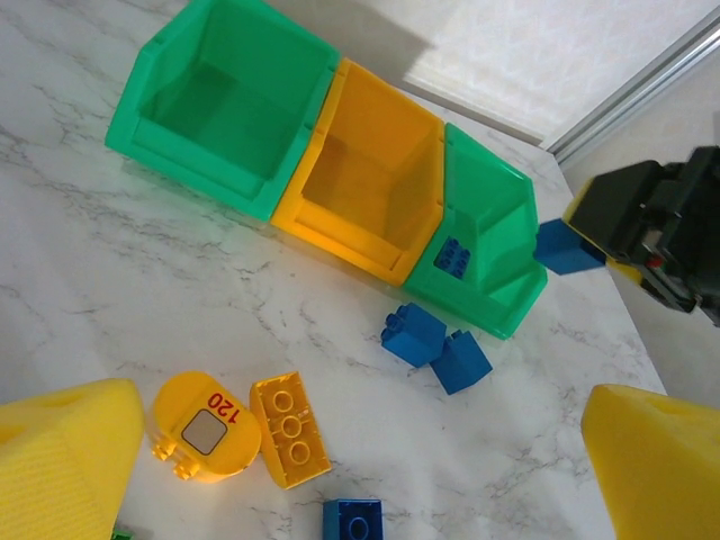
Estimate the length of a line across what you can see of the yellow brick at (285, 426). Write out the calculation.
Physical size ~ 6.4 cm
Opposite edges: (269, 379), (304, 481)
Apparent size = sqrt((304 - 269)**2 + (481 - 379)**2) = 108 px
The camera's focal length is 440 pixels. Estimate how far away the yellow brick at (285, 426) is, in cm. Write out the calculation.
Depth = focal length * physical size / apparent size = 440 * 6.4 / 108 = 26.1 cm
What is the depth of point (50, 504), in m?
0.070
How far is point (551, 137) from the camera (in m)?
0.784
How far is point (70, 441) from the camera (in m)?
0.074
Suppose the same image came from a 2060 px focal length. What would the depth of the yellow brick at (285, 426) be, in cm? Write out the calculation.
Depth = focal length * physical size / apparent size = 2060 * 6.4 / 108 = 122.1 cm
